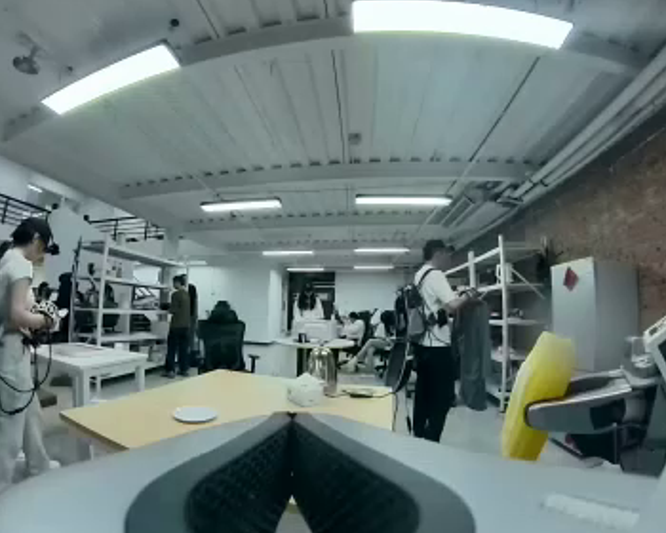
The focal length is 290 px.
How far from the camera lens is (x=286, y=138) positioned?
2822mm

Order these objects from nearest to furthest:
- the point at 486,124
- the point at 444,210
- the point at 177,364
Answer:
the point at 486,124 → the point at 177,364 → the point at 444,210

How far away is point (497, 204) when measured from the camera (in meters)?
3.982

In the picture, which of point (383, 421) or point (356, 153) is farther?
point (356, 153)

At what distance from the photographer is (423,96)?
224.7cm

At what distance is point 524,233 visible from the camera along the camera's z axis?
372.6cm

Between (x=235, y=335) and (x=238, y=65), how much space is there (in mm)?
2621

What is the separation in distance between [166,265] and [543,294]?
17.670 feet

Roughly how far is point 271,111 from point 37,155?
2.797 metres

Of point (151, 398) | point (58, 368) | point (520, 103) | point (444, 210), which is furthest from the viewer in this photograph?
point (444, 210)

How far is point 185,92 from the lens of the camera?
1.985 metres

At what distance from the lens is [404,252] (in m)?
5.426

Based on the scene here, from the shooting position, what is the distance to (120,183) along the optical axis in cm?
341.4

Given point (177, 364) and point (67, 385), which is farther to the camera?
point (177, 364)

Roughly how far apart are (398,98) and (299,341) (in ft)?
8.815

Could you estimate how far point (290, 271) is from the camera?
5.449 metres

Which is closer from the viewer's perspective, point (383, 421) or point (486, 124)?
point (383, 421)

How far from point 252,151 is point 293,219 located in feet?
6.715

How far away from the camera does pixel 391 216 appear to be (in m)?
5.000

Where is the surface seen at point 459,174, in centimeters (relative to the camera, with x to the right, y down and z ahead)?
(151.1, -108.6, 327.2)

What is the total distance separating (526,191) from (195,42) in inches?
143.43

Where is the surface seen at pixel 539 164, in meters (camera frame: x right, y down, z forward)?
(2.623, -1.274, 3.226)

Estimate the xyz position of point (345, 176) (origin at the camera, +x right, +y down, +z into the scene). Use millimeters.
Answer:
(159, -1065, 3328)
